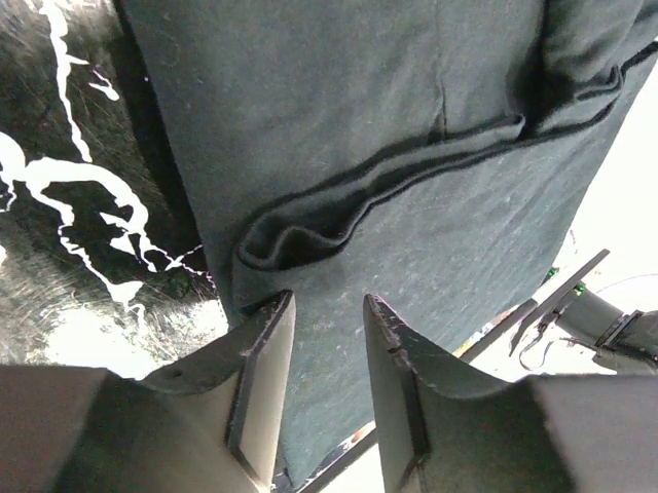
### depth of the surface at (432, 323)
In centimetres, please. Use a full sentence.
Relative to the camera, the surface at (432, 323) sits at a depth of 26.4 cm.

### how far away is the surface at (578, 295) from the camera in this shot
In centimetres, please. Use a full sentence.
The surface at (578, 295) has a depth from the camera of 49.8 cm.

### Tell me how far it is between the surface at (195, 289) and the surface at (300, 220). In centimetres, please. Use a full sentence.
The straight-line distance between the surface at (195, 289) and the surface at (300, 220) is 4.0 cm.

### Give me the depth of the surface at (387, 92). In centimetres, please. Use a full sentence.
From the viewpoint of this photo, the surface at (387, 92) is 12.7 cm away.

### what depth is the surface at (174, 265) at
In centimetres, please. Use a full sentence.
From where the picture was taken, the surface at (174, 265) is about 11.4 cm away.

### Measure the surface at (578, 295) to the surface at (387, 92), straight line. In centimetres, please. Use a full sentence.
The straight-line distance between the surface at (578, 295) and the surface at (387, 92) is 48.5 cm.

